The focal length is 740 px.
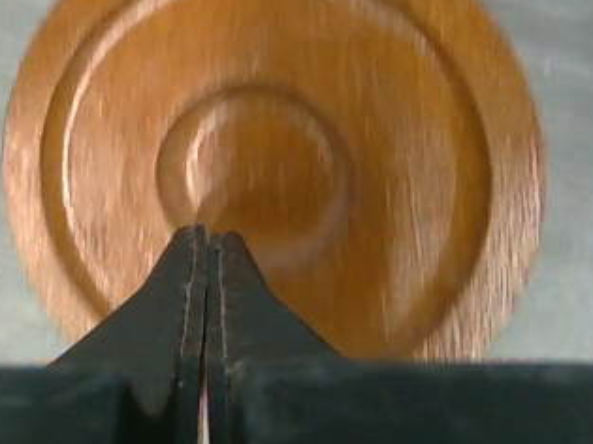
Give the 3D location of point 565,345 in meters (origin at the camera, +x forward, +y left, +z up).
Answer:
(0.159, -0.054, -0.025)

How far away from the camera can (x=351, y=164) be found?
144 millimetres

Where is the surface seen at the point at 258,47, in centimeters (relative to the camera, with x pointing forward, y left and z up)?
(14.2, 0.7, 3.4)

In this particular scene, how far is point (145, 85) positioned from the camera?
0.15 meters

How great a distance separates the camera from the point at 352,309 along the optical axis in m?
0.15

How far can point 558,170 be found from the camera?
150 mm

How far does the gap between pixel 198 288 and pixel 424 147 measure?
0.06 m

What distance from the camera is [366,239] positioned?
0.15 m

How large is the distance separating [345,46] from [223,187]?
0.04 m

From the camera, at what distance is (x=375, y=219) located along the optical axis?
0.15 m

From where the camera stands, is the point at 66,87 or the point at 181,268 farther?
the point at 66,87

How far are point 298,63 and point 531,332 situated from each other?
0.240ft

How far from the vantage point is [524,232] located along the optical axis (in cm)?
14.2

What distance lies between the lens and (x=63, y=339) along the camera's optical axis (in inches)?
6.88

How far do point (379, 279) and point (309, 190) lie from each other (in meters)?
0.02

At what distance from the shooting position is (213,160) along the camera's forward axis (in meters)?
0.15

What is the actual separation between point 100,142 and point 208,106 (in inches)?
0.95

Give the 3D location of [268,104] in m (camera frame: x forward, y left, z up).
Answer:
(0.144, 0.006, 0.023)

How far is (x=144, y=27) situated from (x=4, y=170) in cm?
4.3

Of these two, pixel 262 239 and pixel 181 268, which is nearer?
pixel 181 268
